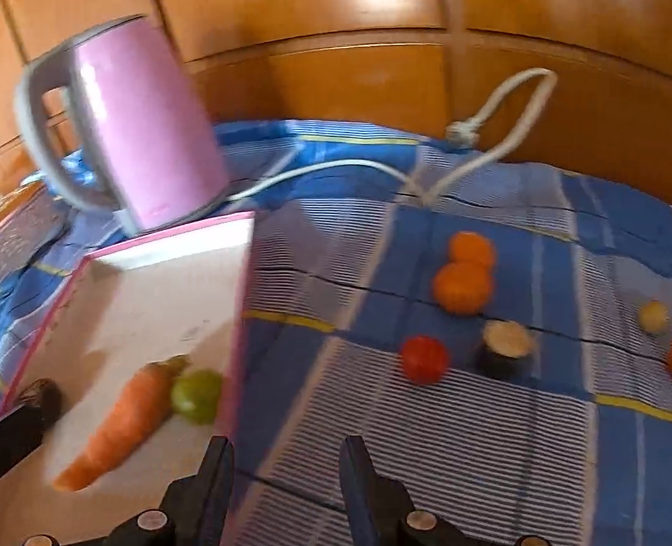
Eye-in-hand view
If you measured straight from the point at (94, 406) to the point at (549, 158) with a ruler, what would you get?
21 in.
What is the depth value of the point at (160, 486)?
7 in.
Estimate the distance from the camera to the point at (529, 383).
8 in.
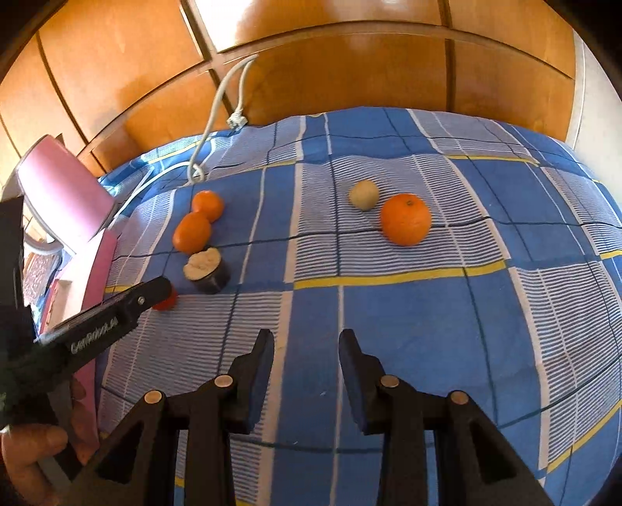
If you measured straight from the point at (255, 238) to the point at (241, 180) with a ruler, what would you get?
4 in.
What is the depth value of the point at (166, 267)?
8 in.
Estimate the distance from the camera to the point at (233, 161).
12 in.
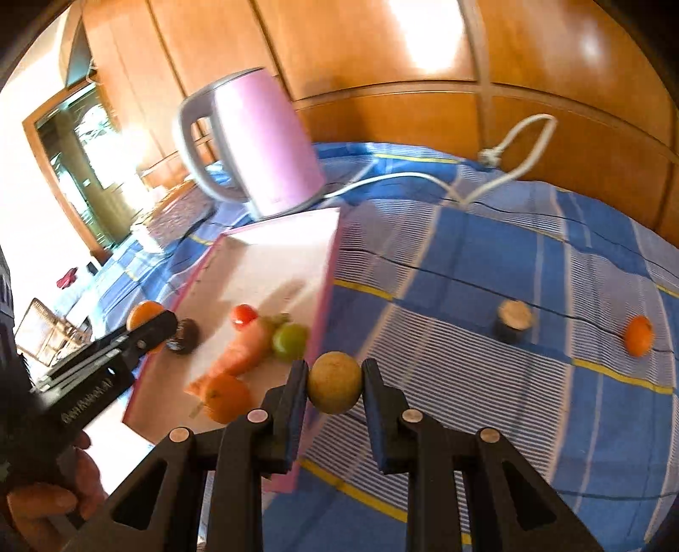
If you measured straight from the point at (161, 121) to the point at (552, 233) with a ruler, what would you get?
46 in.
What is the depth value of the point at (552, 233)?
9 in.
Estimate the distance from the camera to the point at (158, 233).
17 in.
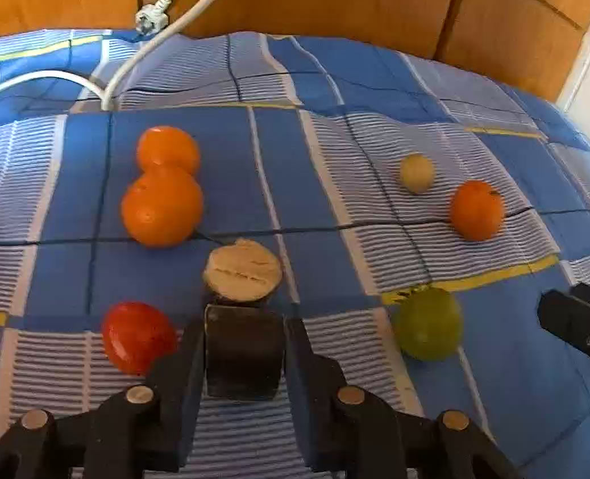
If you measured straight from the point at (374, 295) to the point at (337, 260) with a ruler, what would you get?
1 in.
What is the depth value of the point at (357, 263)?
7 in.
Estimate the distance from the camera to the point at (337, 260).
7 in.
